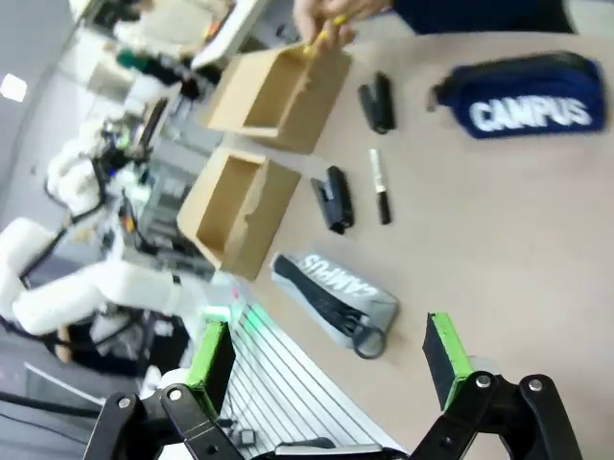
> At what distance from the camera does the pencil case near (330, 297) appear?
42.3 centimetres, roughly.
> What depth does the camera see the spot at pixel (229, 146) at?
103.1 centimetres.
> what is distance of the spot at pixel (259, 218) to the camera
The spot at pixel (259, 218) sits about 67.0 centimetres away.
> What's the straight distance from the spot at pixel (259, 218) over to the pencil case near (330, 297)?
About 29.6 centimetres apart.
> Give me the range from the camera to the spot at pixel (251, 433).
That's 77.7 centimetres.
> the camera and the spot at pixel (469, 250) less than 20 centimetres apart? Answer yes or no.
no
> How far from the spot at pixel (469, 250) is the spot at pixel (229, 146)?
That's roughly 82.7 centimetres.
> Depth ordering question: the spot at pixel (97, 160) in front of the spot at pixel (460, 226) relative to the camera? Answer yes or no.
no
